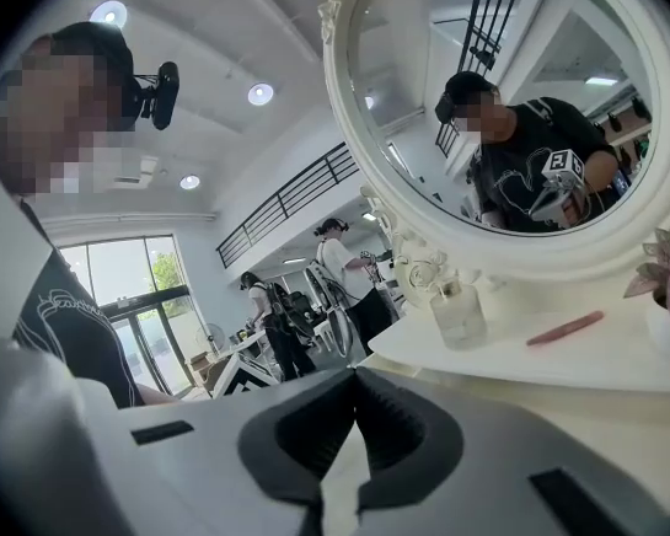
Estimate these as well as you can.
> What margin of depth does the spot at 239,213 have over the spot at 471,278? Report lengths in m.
The spot at 239,213 is farther by 4.86 m.
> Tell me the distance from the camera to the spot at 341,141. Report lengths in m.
The camera is 3.72 m from the spot at 341,141.
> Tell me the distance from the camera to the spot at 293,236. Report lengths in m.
About 4.46 m.
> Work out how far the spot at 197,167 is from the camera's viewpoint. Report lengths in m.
It's about 4.28 m away.
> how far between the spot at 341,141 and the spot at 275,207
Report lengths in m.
It's about 2.21 m.
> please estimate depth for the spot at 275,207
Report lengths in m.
It's about 4.58 m away.
